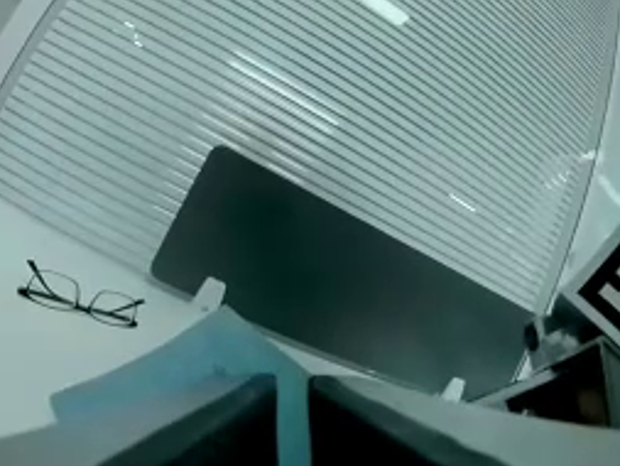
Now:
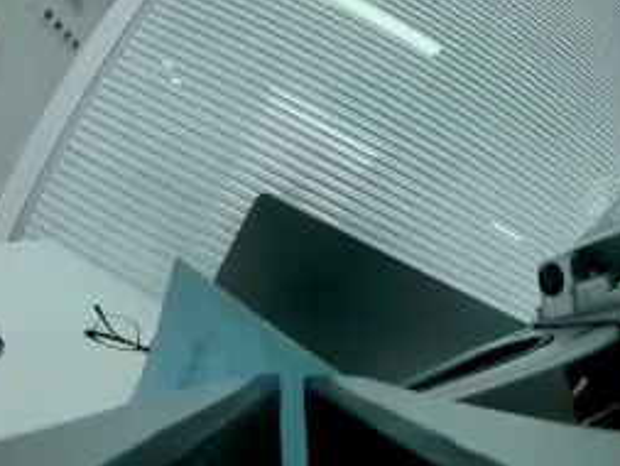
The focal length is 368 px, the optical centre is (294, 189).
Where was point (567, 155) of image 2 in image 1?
[530, 131]
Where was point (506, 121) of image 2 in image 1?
[471, 92]
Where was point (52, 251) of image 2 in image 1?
out of view
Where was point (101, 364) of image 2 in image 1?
[34, 327]
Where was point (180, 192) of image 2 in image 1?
[129, 148]
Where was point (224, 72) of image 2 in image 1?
[181, 23]
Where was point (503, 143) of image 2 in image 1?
[467, 114]
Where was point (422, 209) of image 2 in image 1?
[383, 175]
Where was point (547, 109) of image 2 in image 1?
[513, 83]
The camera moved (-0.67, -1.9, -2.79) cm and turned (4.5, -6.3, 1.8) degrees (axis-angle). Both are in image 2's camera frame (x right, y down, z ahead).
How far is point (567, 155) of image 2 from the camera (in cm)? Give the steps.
Match in image 1: (530, 131)
Lens distortion: too large to triangulate
Estimated depth ~ 77.4 cm
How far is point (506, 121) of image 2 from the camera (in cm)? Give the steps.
Match in image 1: (471, 92)
Lens distortion: too large to triangulate
Estimated depth ~ 75.7 cm
